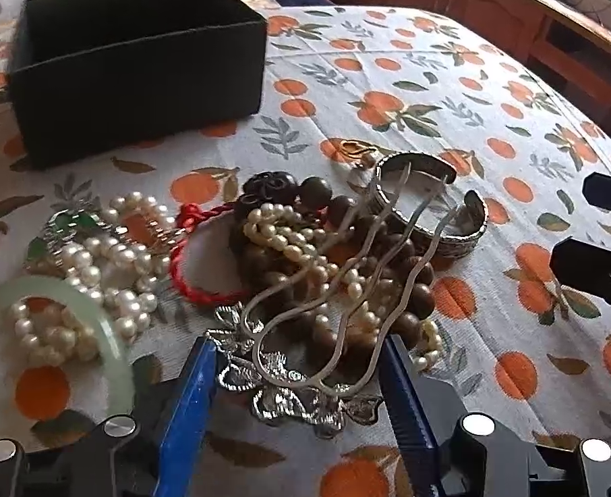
Input: Please tell me the depth of point x=444, y=346 as seen from the camera.
A. 5.8 in
B. 2.7 in
Output: A
Input: Please tell me the depth of point x=21, y=375 as seen from the camera.
A. 8.9 in
B. 17.7 in
C. 4.5 in
Output: C
Input: Please tell me the depth of point x=96, y=344 as seen from the camera.
A. 4.7 in
B. 3.0 in
Output: A
Input: Please tell me the depth of point x=420, y=377 as seen from the camera.
A. 0.8 in
B. 0.4 in
C. 1.8 in
D. 3.7 in
Output: D
